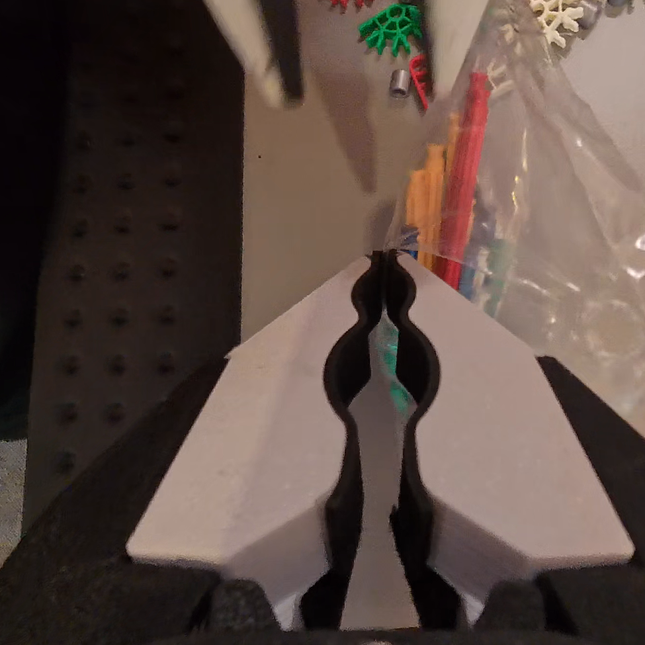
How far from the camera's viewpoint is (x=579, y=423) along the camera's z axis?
0.08 m

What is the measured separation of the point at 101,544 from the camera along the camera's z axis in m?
0.07

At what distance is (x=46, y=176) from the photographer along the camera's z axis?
27.3 cm

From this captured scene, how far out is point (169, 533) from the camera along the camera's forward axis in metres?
0.07
